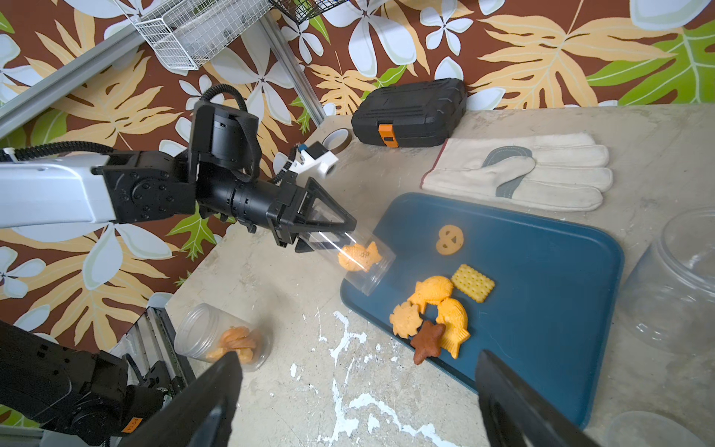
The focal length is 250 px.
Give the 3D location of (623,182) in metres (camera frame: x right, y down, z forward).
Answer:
(0.344, -0.048, 0.323)

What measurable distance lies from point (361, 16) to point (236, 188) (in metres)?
0.476

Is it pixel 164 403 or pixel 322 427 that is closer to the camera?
pixel 322 427

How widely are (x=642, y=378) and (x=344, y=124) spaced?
737mm

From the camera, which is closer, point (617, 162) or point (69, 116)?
point (617, 162)

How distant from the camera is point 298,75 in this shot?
0.787 metres

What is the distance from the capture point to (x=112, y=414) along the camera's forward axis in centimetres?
35.4

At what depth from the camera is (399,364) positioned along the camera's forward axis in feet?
1.045

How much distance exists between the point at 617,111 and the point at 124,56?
0.909 m

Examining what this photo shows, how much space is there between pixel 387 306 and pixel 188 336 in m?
0.273

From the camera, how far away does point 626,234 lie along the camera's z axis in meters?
0.289

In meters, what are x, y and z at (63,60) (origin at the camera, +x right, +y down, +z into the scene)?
(-0.541, -0.280, 0.463)

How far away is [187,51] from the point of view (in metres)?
0.460

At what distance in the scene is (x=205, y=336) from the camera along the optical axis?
331 mm

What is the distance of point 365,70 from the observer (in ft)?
2.124

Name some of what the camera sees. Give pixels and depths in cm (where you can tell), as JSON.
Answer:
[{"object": "empty jar", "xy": [681, 278]}, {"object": "tray", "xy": [541, 270], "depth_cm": 30.4}]

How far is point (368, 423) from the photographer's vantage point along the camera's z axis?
29.7 centimetres

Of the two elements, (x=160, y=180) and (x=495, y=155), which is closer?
(x=160, y=180)
